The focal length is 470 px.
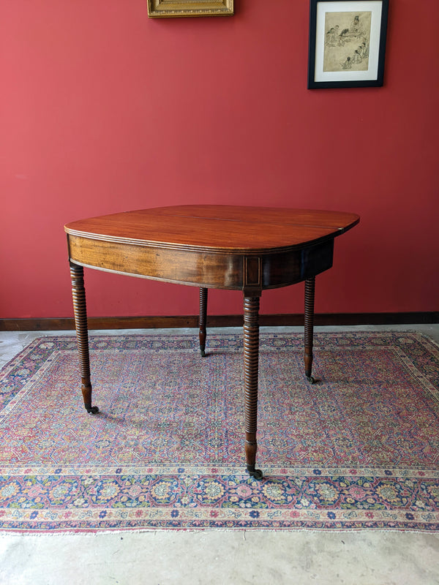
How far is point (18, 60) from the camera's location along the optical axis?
289cm

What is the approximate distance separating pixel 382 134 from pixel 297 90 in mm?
608

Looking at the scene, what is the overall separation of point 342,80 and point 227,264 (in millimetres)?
1968

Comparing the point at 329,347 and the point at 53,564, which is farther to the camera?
the point at 329,347

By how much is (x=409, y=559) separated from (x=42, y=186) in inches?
112

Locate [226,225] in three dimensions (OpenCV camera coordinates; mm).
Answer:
(27, -264, 1839)

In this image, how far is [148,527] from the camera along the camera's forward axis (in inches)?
59.3

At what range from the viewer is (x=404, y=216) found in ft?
10.1

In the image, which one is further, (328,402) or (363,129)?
(363,129)

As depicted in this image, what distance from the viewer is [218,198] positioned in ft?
10.1

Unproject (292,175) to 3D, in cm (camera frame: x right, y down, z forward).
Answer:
(47, -76, 302)

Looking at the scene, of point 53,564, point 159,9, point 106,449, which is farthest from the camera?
point 159,9

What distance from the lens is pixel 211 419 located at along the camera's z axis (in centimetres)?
212

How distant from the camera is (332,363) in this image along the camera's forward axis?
2.64 m

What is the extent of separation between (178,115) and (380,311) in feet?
6.18

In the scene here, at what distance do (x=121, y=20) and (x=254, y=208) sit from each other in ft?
4.95

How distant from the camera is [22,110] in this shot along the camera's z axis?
2.96 m

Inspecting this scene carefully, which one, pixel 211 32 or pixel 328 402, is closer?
pixel 328 402

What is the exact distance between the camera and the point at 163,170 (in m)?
3.03

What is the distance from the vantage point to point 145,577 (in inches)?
52.6

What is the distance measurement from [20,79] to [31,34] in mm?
268

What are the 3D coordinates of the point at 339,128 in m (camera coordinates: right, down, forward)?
(0.76, -1.04, 2.95)

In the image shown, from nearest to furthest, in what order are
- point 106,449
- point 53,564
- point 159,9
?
point 53,564, point 106,449, point 159,9
